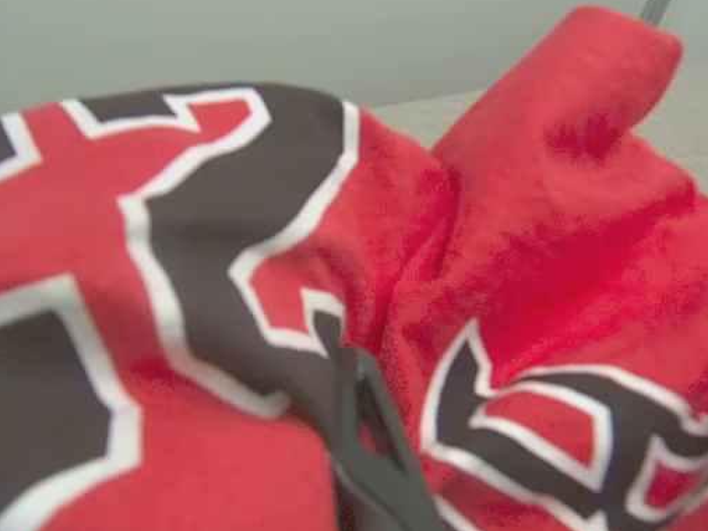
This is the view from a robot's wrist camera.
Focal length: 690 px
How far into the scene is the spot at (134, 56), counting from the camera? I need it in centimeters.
55.4 cm

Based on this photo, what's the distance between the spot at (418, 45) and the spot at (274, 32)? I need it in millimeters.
207 mm

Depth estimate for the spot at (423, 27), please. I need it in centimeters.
77.0 cm

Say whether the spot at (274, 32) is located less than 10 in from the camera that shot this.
no

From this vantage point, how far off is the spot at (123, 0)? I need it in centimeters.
52.2 cm

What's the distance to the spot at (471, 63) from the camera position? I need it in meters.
0.866 m

